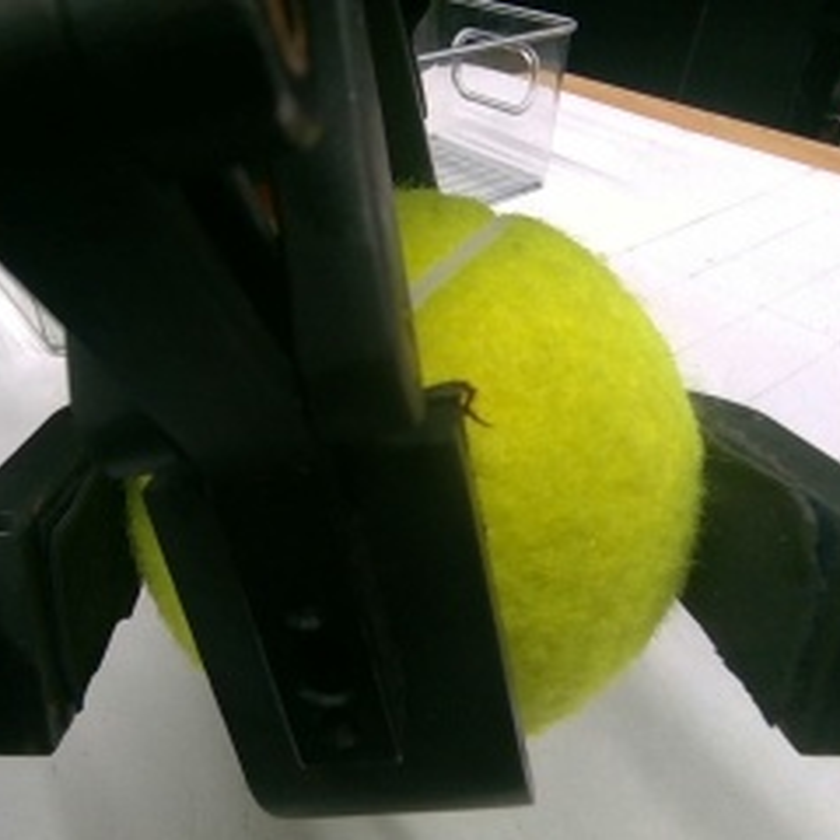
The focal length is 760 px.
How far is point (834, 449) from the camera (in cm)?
21.5
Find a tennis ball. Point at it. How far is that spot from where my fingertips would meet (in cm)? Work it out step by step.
Where the fingertips would meet: pixel (398, 464), depth: about 11.2 cm
Tennis ball: pixel (537, 334), depth: about 6.4 cm
Ahead = object depth - fingertip depth = 6.4 - 11.2 = -4.8 cm
Right of the fingertips: about 0.8 cm
Down from the fingertips: about -1.4 cm
Total distance = sqrt(ahead^2 + right^2 + down^2) = sqrt((-4.8)^2 + 0.8^2 + (-1.4)^2) = 5.1 cm
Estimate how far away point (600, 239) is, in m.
0.322
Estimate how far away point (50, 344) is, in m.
0.262
